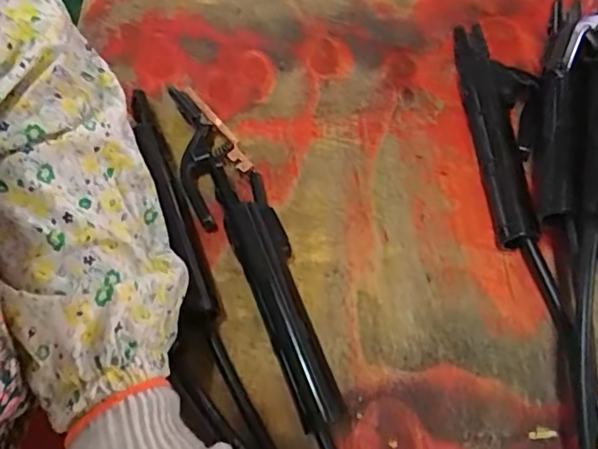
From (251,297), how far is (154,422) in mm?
136

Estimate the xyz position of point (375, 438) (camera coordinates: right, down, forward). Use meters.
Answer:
(0.048, 0.133, 0.340)

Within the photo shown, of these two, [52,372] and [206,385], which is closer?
[52,372]

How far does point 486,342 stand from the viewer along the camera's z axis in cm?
36.2

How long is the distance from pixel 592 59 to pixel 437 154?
123 millimetres

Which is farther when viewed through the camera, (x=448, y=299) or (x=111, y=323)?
(x=448, y=299)

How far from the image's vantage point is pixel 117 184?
0.310 metres

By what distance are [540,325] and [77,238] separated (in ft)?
0.966

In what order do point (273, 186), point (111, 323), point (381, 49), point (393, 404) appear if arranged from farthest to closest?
1. point (381, 49)
2. point (273, 186)
3. point (393, 404)
4. point (111, 323)

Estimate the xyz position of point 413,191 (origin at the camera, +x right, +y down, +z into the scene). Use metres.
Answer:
(0.087, -0.025, 0.409)

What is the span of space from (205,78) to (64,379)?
11.17 inches

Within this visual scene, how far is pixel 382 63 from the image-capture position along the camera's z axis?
1.509ft

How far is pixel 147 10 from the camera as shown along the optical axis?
48.8 centimetres

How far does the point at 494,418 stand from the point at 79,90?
1.046ft

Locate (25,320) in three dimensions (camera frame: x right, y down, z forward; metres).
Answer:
(-0.125, 0.044, 0.255)

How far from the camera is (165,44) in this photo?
0.478 meters

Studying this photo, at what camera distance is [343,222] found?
1.315 ft

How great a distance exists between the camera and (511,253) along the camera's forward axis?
382mm

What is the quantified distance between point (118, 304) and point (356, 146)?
23.6cm

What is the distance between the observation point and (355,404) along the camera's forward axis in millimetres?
349

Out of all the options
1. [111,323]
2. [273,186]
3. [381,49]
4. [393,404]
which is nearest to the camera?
[111,323]

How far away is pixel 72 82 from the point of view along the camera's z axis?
0.310m
